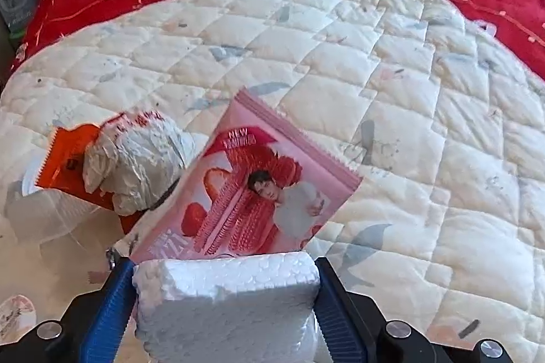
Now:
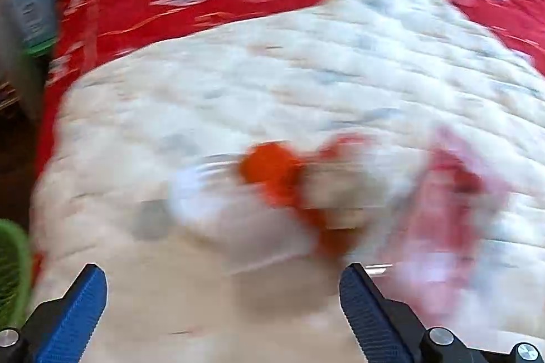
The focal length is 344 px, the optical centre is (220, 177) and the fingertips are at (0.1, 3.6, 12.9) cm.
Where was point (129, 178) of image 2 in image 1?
[11, 161]
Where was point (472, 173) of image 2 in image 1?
[274, 155]
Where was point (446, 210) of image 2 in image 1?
[216, 203]
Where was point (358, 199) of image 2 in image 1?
[117, 184]
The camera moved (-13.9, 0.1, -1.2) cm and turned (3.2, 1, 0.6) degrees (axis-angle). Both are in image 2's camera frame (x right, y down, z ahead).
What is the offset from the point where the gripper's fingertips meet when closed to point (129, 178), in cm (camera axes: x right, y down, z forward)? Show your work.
Match in image 1: (11, 161)
Lens distortion: too large to triangulate
Depth ≈ 32.3 cm
Right of the camera ≈ -8.7 cm
Down from the camera ≈ 0.1 cm
Offset = (right, down, depth) − fingertips = (-8.7, 0.1, 32.3) − (0.1, 3.6, 12.9) = (-8.8, -3.5, 19.4) cm
If I closed now, would that point be between the fingertips? no
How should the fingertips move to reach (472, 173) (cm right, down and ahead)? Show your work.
Match in image 1: (274, 155)
Lens distortion: too large to triangulate
Depth ≈ 17.8 cm
Right of the camera ≈ 16.2 cm
Down from the camera ≈ -0.3 cm
Offset = (right, down, depth) − fingertips = (16.2, -0.3, 17.8) − (0.1, 3.6, 12.9) = (16.1, -3.9, 4.9) cm
If I closed now, would that point be between the fingertips? no
